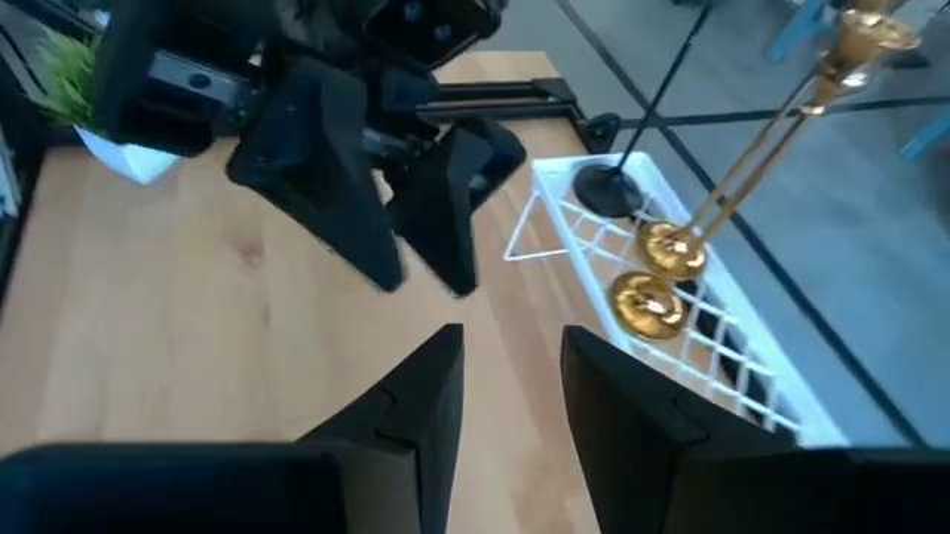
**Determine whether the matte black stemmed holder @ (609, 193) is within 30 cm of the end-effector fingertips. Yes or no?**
No.

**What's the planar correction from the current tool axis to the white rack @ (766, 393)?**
Right: 23.2 cm / down: 18.4 cm.

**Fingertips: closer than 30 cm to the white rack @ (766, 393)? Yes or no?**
No.

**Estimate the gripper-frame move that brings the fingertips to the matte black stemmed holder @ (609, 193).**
Right: 11.9 cm / down: 4.3 cm / forward: 36.1 cm.

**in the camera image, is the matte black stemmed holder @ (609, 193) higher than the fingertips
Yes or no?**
Yes.

